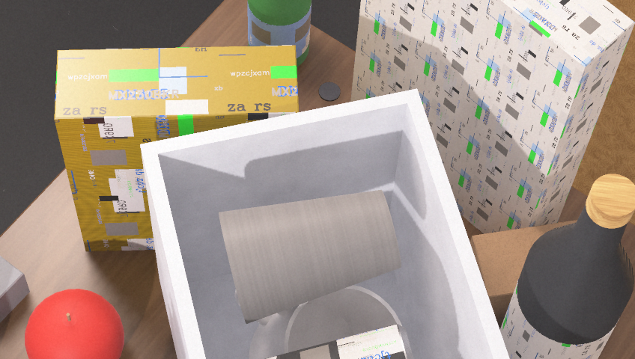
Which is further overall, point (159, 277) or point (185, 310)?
point (159, 277)

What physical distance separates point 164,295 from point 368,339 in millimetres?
255

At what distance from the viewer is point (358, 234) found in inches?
38.20

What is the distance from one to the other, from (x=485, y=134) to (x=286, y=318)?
22.0 cm

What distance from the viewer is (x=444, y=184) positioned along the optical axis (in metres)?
0.998

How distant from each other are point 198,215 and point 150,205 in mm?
62

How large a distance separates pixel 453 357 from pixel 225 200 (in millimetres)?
205

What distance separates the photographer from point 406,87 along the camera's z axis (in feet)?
3.815

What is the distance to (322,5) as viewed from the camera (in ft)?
8.117

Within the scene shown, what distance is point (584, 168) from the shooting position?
1761 millimetres

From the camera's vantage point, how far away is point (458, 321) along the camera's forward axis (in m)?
1.012

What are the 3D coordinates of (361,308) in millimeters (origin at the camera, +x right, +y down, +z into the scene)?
(32, 95, 1075)

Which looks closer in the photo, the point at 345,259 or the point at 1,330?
the point at 345,259

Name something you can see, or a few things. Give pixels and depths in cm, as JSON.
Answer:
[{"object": "coin", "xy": [329, 91], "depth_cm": 128.9}, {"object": "cup", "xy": [307, 249], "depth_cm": 96.5}]

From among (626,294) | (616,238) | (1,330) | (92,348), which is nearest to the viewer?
(616,238)

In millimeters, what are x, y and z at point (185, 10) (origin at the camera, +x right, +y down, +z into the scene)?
(-224, -287, 2460)

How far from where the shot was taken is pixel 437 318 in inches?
42.39

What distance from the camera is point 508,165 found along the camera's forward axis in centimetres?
111.9
